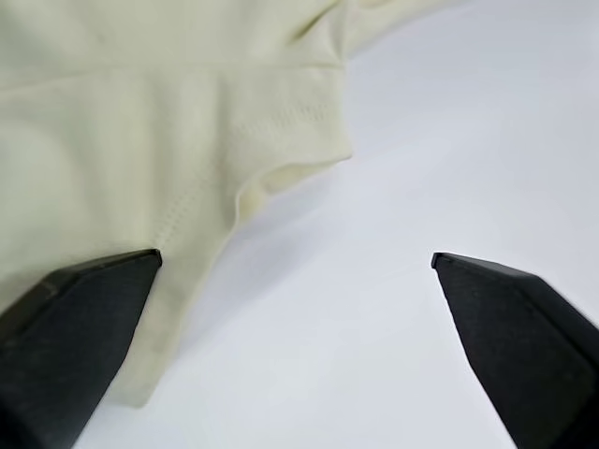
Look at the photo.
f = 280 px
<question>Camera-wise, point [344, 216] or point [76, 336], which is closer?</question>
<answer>point [76, 336]</answer>
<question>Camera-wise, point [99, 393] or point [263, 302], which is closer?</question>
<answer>point [99, 393]</answer>
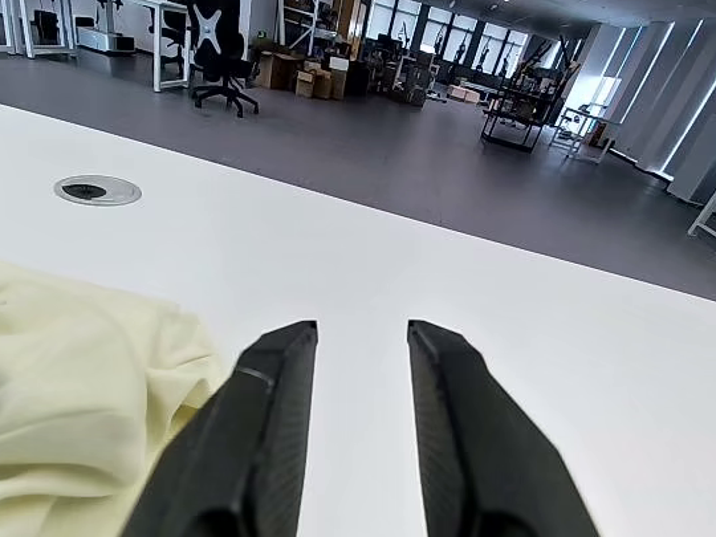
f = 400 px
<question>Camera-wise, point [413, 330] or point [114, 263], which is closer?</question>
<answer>point [413, 330]</answer>
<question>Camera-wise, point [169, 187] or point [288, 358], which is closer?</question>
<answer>point [288, 358]</answer>
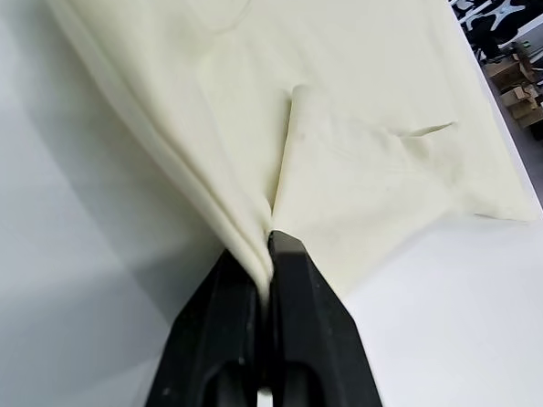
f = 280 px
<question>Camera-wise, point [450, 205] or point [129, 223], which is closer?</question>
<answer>point [129, 223]</answer>
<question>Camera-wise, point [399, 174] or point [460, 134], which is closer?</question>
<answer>point [399, 174]</answer>
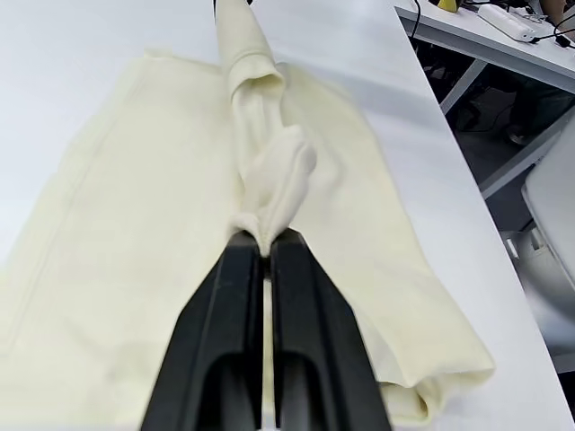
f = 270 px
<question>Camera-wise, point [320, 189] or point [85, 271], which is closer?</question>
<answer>point [85, 271]</answer>
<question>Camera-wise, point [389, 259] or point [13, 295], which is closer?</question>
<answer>point [13, 295]</answer>
